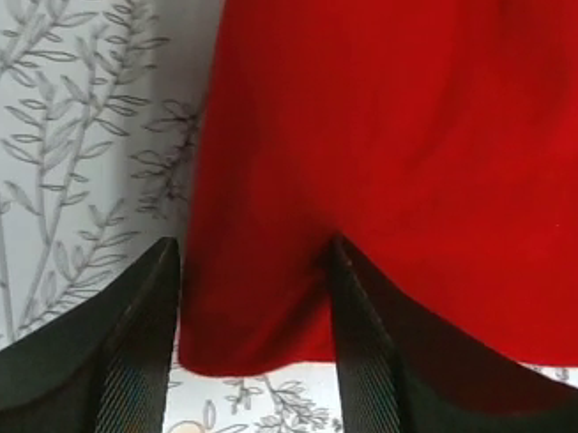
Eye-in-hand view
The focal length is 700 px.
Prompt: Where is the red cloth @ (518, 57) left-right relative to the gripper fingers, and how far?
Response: Right by 5.5 cm.

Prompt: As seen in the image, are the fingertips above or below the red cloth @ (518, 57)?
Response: Below.

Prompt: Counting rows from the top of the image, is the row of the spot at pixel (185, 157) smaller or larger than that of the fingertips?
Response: Smaller.

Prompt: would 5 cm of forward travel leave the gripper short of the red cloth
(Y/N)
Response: N.

